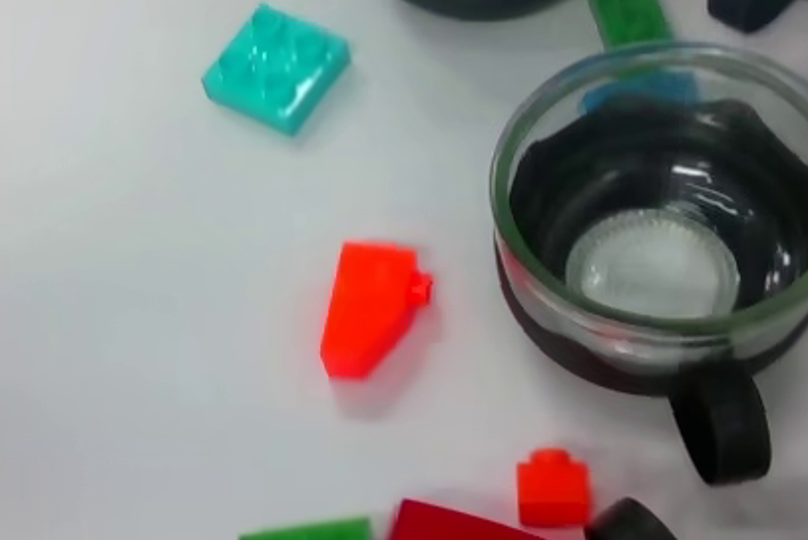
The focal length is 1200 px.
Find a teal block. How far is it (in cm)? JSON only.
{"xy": [283, 62], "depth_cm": 34.2}
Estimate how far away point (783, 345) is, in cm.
26.7
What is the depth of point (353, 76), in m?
0.35
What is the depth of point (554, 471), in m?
0.27
